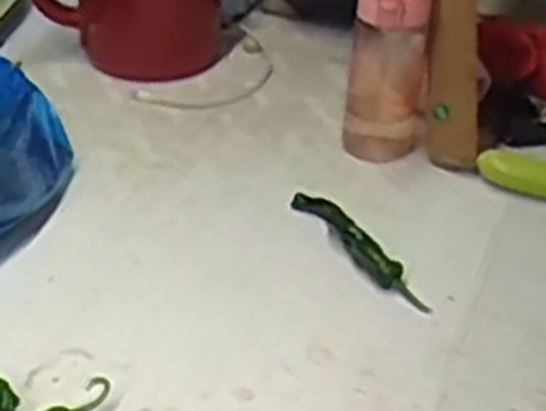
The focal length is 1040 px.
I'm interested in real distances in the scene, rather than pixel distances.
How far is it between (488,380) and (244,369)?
18.5 centimetres

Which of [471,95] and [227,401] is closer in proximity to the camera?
[227,401]

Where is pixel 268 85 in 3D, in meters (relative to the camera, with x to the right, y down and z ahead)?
(-0.006, -0.136, 1.208)

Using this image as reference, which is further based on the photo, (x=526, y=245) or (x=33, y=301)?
(x=526, y=245)

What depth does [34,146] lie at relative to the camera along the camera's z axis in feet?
3.127

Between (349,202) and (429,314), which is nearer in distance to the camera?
(429,314)

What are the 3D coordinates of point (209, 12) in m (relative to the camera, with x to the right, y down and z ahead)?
(-0.077, -0.232, 1.274)

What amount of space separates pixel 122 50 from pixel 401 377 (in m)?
0.625

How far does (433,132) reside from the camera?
1074mm

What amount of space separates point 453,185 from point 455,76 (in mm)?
112

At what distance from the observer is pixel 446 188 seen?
1047 millimetres

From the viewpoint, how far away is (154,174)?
3.399 ft

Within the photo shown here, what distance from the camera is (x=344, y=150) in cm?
109.6

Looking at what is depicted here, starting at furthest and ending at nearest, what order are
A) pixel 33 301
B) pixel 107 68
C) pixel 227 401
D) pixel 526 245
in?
pixel 107 68, pixel 526 245, pixel 33 301, pixel 227 401

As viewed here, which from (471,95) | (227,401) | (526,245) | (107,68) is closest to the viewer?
(227,401)

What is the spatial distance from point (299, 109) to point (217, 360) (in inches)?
17.03

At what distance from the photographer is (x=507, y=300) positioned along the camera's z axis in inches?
35.04

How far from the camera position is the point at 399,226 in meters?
0.971

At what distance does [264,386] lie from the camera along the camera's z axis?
2.550 ft

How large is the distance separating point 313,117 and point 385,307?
1.104 feet

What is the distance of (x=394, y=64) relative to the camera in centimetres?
108.9

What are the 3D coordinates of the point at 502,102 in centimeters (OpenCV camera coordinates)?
(24.1, -10.8, 113.9)

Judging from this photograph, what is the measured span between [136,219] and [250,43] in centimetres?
40.8
